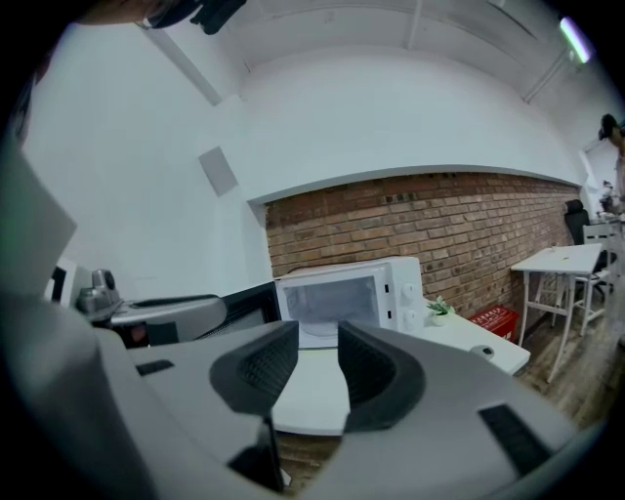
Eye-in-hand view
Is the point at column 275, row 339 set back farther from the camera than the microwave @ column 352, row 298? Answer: No
